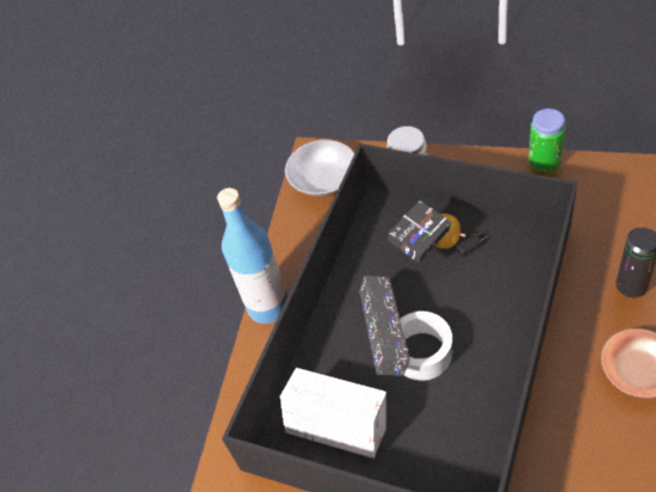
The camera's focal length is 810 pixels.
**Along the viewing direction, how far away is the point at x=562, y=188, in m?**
1.38

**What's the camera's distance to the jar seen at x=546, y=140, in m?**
1.46

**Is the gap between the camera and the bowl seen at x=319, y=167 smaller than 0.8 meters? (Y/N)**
N

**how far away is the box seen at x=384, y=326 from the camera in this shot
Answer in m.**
1.27

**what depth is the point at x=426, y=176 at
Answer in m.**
1.48

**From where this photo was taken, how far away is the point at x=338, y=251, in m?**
1.48

